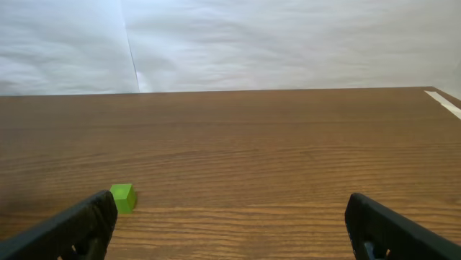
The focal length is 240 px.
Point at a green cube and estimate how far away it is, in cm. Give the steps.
Location: (122, 191)
Edges: (119, 184), (130, 212)
Size in the image = √((130 − 119)² + (212 − 184)²) = 30 px
Real size ≈ 3.9 cm
Distance from the camera = focal length × real size / size in the image = 240 × 3.9 / 30 = 31.2 cm
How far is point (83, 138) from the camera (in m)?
0.457
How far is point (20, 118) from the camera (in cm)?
52.9
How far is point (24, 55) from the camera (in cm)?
58.0
